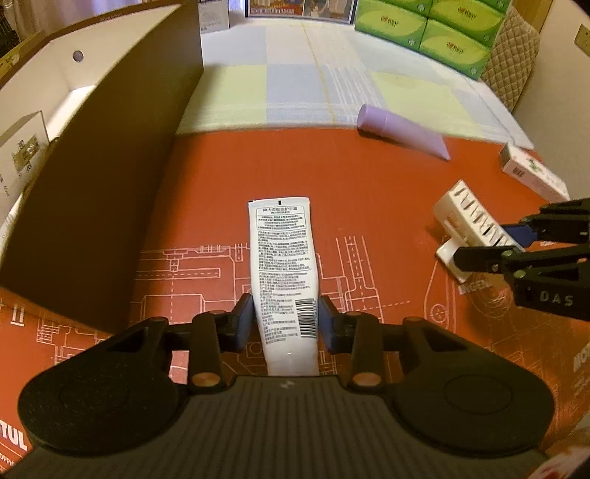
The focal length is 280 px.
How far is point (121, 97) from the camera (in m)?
0.14
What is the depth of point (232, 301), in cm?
18.0
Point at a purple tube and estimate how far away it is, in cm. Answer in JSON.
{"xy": [379, 122], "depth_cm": 25.1}
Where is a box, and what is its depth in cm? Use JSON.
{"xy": [443, 44], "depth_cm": 35.6}
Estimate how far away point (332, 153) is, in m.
0.25
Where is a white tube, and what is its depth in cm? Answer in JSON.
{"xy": [283, 268], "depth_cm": 16.4}
